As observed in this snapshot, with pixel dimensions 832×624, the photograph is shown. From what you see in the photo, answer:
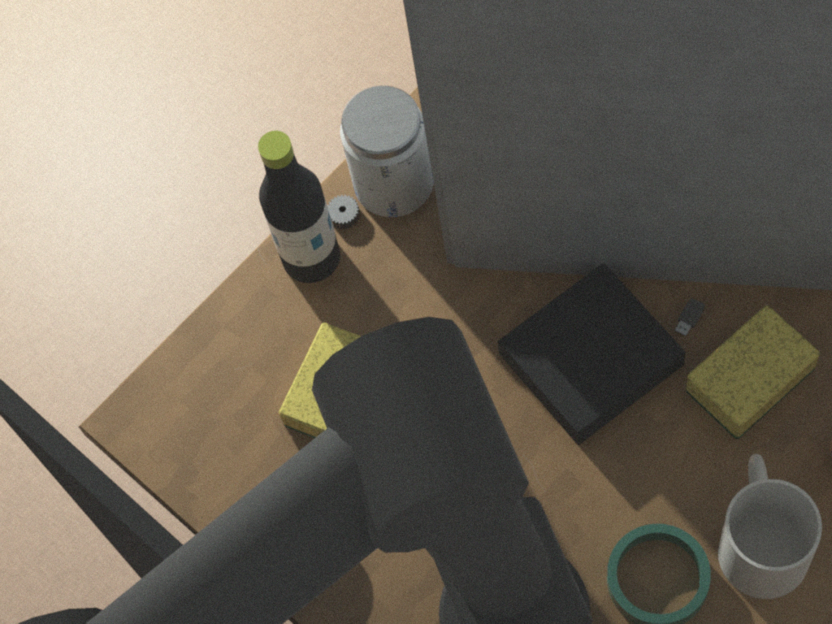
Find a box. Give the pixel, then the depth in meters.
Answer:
[591,353], 1.698 meters

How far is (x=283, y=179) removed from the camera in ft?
5.327

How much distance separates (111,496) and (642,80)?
1.860ft

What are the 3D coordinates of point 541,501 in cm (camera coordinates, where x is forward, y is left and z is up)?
(168.1, -11.8, -17.9)

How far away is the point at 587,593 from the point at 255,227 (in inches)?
40.97

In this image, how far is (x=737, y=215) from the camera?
161.8cm

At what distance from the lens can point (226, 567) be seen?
1.111m

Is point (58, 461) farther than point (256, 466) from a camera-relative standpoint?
No

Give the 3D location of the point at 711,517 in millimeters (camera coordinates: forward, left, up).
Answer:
(1660, -275, -191)

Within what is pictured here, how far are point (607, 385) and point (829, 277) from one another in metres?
0.242

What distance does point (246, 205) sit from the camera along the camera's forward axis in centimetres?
251.9

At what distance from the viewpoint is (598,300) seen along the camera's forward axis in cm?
172.0

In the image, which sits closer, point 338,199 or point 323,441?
point 323,441

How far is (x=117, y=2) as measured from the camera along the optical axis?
105.41 inches

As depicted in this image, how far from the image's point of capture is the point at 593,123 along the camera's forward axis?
1.494 m

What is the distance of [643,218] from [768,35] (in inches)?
12.97

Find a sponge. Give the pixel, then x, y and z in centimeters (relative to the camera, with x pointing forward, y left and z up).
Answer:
(751, 371), at (167.2, -31.5, -5.6)

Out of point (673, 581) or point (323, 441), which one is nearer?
point (323, 441)

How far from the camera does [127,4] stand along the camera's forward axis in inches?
105.27
